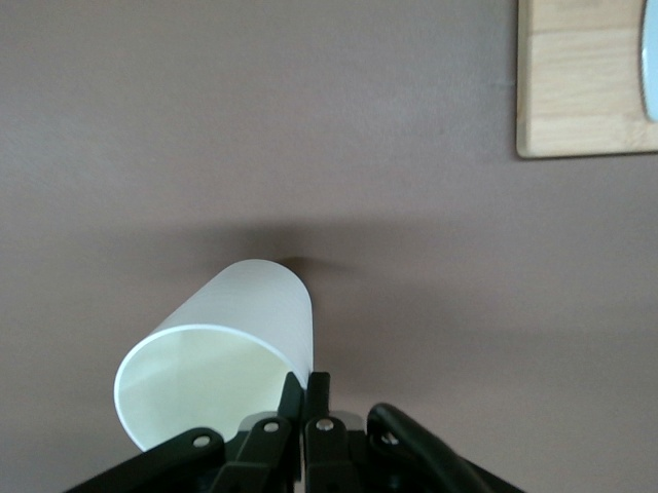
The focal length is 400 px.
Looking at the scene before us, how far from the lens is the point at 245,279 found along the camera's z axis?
18.1 cm

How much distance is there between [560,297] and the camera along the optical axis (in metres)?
0.21

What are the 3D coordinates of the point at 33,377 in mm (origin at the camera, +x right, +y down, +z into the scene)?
(-189, 82, 250)

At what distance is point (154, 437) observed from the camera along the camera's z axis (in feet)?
0.49

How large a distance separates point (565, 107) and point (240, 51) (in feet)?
0.54

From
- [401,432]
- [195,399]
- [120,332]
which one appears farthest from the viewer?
[120,332]

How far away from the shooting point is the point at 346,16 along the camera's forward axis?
19.8 cm

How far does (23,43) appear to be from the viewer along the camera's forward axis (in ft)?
0.71

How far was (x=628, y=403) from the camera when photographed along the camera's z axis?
0.22 meters

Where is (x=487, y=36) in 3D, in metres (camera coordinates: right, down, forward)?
(0.077, -0.104, 0.194)

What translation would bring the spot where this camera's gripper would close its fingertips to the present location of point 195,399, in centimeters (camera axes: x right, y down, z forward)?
(-4.9, 0.7, 1.0)

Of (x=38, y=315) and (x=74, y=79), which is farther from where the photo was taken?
(x=38, y=315)

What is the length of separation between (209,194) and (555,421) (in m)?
0.23

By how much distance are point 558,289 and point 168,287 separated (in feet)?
0.71

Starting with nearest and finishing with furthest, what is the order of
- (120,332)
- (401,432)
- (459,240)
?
(401,432) → (459,240) → (120,332)

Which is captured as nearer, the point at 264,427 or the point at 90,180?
the point at 264,427

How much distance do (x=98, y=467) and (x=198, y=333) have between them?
14.9cm

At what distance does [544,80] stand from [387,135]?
0.252 ft

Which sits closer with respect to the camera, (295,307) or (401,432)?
(401,432)

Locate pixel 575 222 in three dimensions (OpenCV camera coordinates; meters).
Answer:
(0.126, -0.013, 0.205)

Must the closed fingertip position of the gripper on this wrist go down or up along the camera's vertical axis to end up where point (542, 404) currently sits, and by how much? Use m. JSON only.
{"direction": "down", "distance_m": 0.028}

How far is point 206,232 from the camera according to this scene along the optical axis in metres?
0.22

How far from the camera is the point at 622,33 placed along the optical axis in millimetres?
180

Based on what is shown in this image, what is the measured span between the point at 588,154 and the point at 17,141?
12.25 inches

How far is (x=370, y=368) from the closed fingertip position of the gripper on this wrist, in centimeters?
7.3

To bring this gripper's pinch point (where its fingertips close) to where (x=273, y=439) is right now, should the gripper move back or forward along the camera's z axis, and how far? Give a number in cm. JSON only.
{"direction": "back", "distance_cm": 5.3}

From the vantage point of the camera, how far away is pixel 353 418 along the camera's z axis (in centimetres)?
15.7
